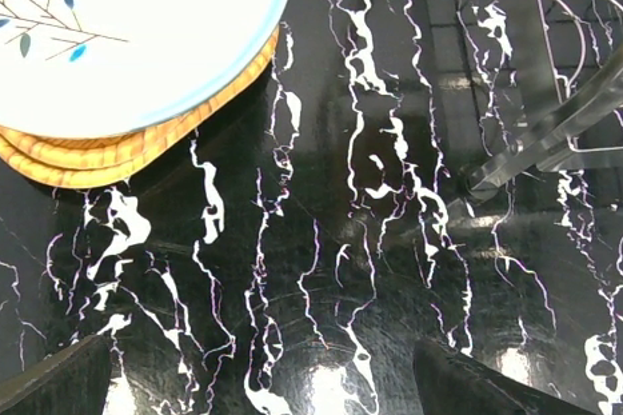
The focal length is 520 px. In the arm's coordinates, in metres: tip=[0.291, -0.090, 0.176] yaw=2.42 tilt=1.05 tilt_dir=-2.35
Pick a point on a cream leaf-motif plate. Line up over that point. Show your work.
Cream leaf-motif plate: at (52, 48)
Going straight down, the gripper lands at: (242, 368)
Offset right in the picture ≈ -0.099 m
Offset up in the picture ≈ 0.151 m
Picture right, in the arm's axes = (cos(yaw), sin(yaw)) = (cos(2.42), sin(2.42)) = (-0.751, 0.661)
Picture up, in the arm's axes = (-sin(yaw), cos(yaw)) = (-0.661, -0.751)
Move = offset right * picture right + offset up * picture up = -0.099 * (-0.751, 0.661) + 0.151 * (-0.661, -0.751) = (-0.025, -0.179) m
Target = tip + move = (0.291, -0.090) + (-0.025, -0.179) = (0.266, -0.269) m
Distance to move = sqrt((-0.025)^2 + (-0.179)^2) = 0.181 m
Already lined up (within 0.02 m)? 0.181 >= 0.02, so no
